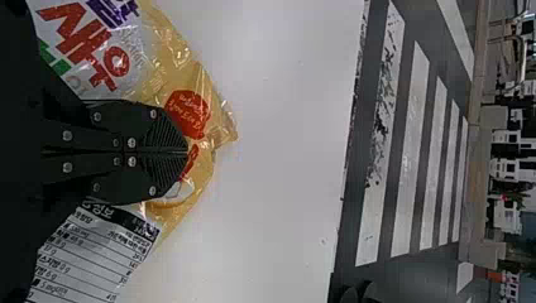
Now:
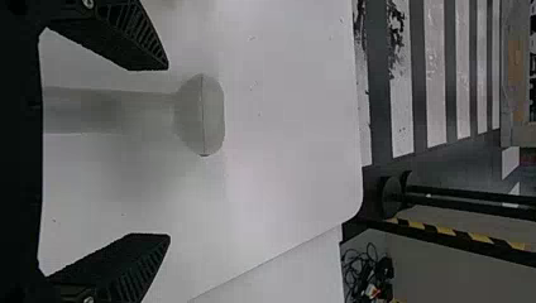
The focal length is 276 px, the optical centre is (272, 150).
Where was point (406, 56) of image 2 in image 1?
[384, 166]
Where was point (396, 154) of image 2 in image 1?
[359, 263]
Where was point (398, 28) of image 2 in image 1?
[381, 141]
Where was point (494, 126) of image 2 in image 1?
[454, 239]
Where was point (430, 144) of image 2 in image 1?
[393, 254]
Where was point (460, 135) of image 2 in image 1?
[422, 246]
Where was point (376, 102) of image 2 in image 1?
[348, 208]
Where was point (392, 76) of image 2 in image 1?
[368, 184]
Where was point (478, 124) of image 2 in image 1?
[440, 236]
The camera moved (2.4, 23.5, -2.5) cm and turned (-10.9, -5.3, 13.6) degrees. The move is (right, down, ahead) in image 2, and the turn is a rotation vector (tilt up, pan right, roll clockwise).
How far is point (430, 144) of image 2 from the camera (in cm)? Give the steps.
Match in image 1: (393, 254)
Lens distortion: small
Without the rotation = (393, 254) rotated by (10.9, 5.3, -13.6) degrees = (434, 168)
Shift in y = 168 - 144 = 24 px
Pixels from centre = 168 - 150 = 18 px
Depth = (focal length · move down - pixels from centre · move ahead) / shift = (276 · 23.5 - 18 · (-2.5)) / 24 = (6486 - (-45)) / 24 = 6531 / 24 = 272.1 cm
